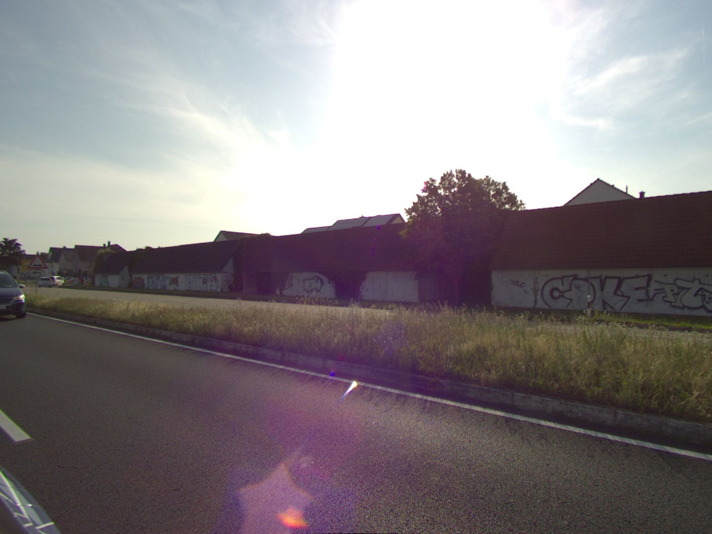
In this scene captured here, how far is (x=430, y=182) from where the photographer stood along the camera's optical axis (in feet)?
105

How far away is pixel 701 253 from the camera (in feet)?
71.5

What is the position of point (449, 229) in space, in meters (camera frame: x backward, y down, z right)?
(-30.13, -2.47, 6.36)

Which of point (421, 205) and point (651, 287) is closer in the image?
point (651, 287)

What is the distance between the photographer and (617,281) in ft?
79.4

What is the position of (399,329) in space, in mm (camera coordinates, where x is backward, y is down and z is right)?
(-7455, 1030, 741)

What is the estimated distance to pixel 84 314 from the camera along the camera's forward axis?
1469 cm

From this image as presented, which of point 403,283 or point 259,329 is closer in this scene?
point 259,329

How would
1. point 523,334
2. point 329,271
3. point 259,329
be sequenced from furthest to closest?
1. point 329,271
2. point 259,329
3. point 523,334

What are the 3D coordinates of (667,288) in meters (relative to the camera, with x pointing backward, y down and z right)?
(-22.58, 1.05, 16.00)

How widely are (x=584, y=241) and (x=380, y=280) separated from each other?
50.4 feet

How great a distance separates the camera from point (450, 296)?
34.6 meters

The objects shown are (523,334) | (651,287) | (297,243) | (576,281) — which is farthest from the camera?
(297,243)

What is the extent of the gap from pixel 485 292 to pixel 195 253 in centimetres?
4365

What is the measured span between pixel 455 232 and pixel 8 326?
76.0 feet

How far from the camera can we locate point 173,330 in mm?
10521

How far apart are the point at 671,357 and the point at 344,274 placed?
33004 millimetres

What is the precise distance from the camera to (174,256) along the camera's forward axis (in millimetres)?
65949

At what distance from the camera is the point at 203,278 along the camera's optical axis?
185 feet

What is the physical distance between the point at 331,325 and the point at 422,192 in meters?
24.4

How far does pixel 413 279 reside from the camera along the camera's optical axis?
33.7m

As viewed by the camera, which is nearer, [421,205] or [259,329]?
[259,329]

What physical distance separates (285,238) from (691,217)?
120 ft
